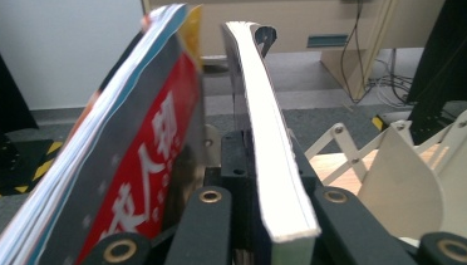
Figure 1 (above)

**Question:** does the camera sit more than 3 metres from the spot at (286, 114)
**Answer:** No

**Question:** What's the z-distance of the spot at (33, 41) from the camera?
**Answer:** 1.29 metres

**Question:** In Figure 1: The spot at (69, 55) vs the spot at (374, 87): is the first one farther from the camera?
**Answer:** No

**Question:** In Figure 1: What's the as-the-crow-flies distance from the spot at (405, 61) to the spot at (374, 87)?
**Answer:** 0.24 metres

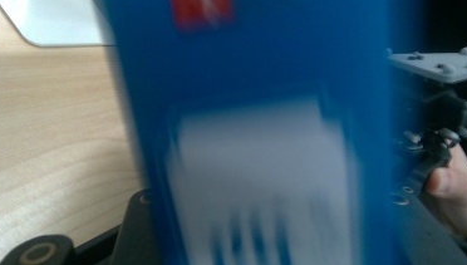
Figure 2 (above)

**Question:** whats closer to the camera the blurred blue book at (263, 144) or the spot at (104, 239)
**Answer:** The blurred blue book at (263, 144)

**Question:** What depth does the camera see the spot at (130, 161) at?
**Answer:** 0.20 metres

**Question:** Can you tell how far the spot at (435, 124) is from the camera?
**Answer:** 0.19 metres

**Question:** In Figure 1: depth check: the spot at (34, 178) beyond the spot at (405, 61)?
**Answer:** No

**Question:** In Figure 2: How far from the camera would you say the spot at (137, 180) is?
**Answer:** 0.19 metres

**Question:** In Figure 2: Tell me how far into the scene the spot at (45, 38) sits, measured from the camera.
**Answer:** 0.20 metres

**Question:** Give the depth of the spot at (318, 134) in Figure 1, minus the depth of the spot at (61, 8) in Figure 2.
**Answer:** 1.24 metres

